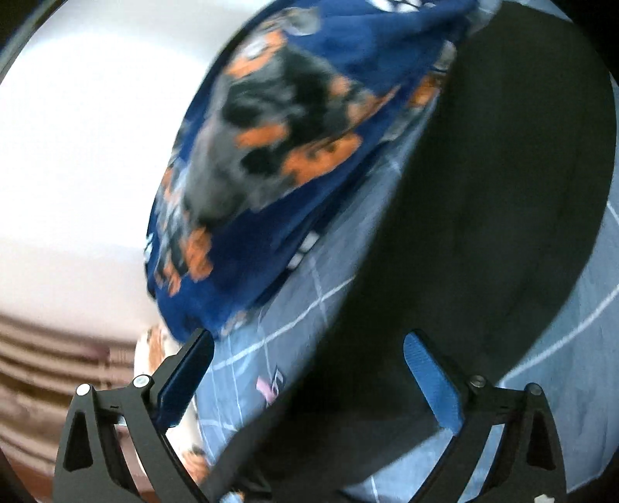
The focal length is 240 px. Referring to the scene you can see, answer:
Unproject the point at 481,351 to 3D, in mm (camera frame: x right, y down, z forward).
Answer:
(110, 55, 113)

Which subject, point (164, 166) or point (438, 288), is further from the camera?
point (164, 166)

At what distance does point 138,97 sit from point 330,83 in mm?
271

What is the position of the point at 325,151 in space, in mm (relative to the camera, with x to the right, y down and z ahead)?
(14, -86, 168)

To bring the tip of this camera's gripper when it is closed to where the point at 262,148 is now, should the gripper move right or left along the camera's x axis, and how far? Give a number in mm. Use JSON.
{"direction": "left", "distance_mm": 36}

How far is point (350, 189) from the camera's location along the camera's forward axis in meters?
0.20

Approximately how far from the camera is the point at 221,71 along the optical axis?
0.18m

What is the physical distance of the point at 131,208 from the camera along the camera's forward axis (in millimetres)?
350

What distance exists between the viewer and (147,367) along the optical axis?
633mm

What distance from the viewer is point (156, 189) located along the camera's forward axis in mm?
339

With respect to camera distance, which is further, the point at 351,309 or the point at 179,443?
the point at 179,443

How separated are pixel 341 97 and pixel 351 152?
0.04 metres

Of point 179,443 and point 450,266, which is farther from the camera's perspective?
point 179,443

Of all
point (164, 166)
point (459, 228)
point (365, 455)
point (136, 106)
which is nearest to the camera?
point (459, 228)

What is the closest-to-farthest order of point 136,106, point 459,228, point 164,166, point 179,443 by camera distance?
point 459,228 < point 136,106 < point 164,166 < point 179,443

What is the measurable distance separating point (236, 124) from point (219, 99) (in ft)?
0.17

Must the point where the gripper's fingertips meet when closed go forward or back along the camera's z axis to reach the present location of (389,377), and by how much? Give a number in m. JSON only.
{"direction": "forward", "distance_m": 0.031}

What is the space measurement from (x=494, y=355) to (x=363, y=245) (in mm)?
137

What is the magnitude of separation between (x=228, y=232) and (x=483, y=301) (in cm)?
21.7

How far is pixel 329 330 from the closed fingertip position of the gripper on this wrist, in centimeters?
9.1

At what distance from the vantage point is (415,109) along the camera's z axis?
15.4 centimetres

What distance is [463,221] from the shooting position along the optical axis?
0.13 metres

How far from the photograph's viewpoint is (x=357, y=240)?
0.677 feet

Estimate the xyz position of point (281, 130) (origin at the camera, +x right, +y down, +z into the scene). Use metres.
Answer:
(-0.019, -0.100, 0.159)

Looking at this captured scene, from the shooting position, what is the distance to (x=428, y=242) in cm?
15.4

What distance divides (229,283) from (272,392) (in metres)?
0.15

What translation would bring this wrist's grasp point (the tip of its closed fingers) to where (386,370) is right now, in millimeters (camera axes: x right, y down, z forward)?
(60, 46, 35)
